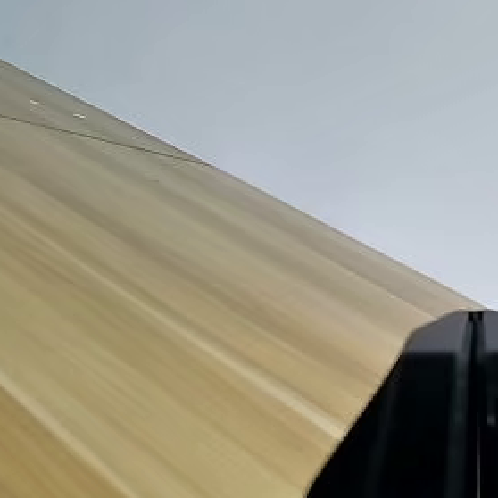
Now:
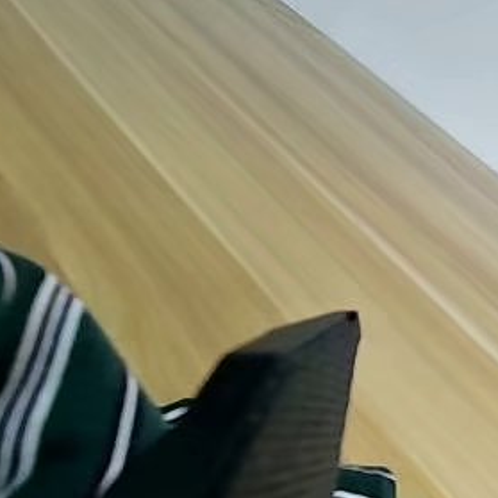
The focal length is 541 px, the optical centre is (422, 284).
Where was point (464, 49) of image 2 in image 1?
[346, 161]
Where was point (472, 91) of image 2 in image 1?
[362, 199]
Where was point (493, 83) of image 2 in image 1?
[380, 188]
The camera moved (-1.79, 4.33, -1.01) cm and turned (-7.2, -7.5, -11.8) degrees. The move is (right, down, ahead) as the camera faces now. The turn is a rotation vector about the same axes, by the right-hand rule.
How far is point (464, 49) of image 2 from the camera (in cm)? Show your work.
Match in image 1: (346, 161)
Lens distortion: small
With the camera's turn undone = (346, 161) rotated by (7.2, 7.5, 11.8) degrees = (450, 82)
Shift in y = 82 - 49 = 33 px
Pixels from centre = 82 - 284 = -202 px
Depth = (focal length * move down - pixels from centre * move ahead) / shift = (541 * 4.33 - (-202) * (-1.01)) / 33 = (2342.53 - 204.02) / 33 = 2138.51 / 33 = 64.8 cm
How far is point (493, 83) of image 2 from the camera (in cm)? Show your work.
Match in image 1: (380, 188)
Lens distortion: small
With the camera's turn undone = (380, 188) rotated by (7.2, 7.5, 11.8) degrees = (479, 117)
Shift in y = 117 - 83 = 34 px
Pixels from centre = 117 - 284 = -167 px
Depth = (focal length * move down - pixels from centre * move ahead) / shift = (541 * 4.33 - (-167) * (-1.01)) / 34 = (2342.53 - 168.67) / 34 = 2173.86 / 34 = 63.9 cm
